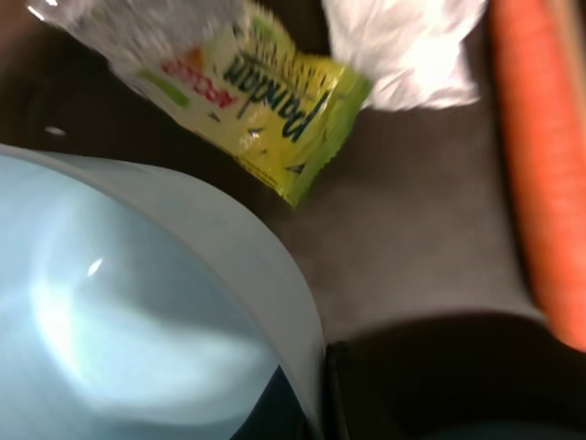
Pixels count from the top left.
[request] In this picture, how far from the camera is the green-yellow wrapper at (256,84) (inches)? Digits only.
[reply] 6.1
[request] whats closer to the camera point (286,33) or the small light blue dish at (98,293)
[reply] small light blue dish at (98,293)
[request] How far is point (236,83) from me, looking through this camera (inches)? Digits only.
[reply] 6.1
